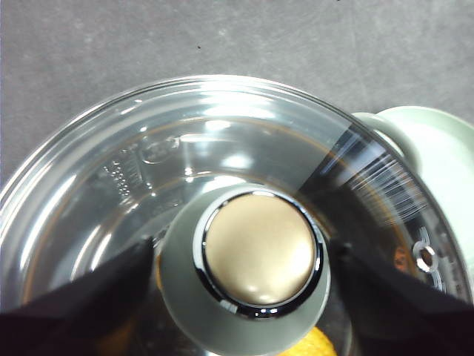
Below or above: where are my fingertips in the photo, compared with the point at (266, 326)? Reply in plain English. In the photo, the fingertips are above the point at (266, 326).
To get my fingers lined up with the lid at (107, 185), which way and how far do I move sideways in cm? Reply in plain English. The TCP must translate sideways to align with the lid at (107, 185), by 8.4 centimeters to the left.
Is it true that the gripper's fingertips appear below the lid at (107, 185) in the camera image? Yes.
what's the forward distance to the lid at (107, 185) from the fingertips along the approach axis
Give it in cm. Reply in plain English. Along the gripper's pointing direction, the lid at (107, 185) lies ahead of the fingertips by 8.0 centimeters.
